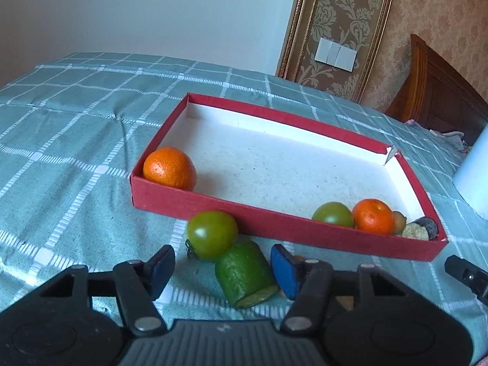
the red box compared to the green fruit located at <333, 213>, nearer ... the green fruit
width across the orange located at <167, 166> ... 4.0 cm
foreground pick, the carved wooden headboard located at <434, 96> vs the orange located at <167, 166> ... the orange
